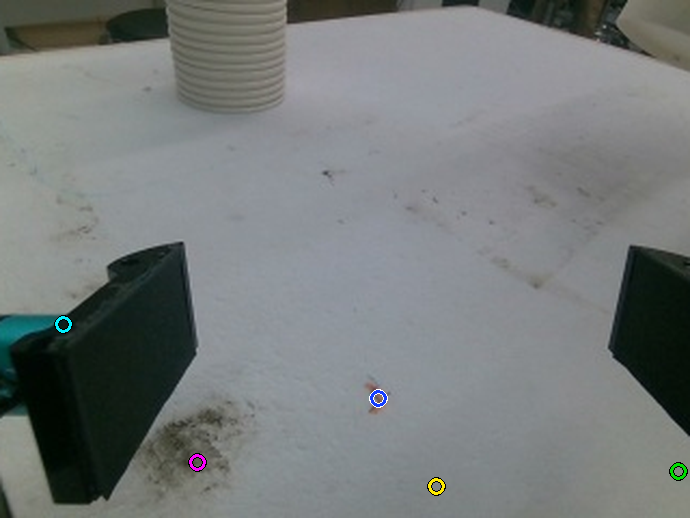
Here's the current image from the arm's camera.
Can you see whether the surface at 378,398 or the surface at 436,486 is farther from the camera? the surface at 378,398
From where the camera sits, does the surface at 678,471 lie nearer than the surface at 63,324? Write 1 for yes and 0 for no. 0
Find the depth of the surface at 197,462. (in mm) 126 millimeters
